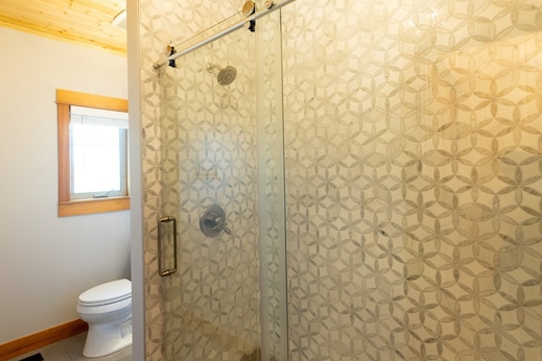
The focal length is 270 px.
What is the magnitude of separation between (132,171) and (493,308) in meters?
1.55

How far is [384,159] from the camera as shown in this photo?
1.26 meters

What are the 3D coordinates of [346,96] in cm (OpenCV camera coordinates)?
(36, -41, 134)

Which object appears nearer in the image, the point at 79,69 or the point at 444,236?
the point at 444,236

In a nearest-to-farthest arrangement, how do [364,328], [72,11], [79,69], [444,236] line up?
[444,236], [364,328], [72,11], [79,69]

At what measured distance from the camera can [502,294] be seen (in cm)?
106

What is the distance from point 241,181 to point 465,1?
116 cm

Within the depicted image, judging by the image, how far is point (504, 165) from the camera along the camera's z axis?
102 centimetres

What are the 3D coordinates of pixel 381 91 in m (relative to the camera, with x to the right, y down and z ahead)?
(0.48, -0.40, 1.25)

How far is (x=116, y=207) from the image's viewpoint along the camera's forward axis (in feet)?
8.03

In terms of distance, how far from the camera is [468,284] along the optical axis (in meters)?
1.11

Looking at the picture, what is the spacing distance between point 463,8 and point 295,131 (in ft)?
2.73

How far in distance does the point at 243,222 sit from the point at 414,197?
793 mm

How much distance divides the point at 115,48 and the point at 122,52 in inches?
2.9

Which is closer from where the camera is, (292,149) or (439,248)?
(439,248)

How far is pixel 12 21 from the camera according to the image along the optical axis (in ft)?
5.97

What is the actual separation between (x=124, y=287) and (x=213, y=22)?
2034 mm

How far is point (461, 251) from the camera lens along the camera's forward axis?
3.68 ft

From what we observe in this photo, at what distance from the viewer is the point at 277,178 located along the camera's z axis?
1192mm

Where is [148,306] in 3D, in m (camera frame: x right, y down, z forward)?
(-0.58, 0.59, 1.27)

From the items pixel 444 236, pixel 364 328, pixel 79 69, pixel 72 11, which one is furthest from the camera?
pixel 79 69

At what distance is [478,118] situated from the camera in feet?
3.47
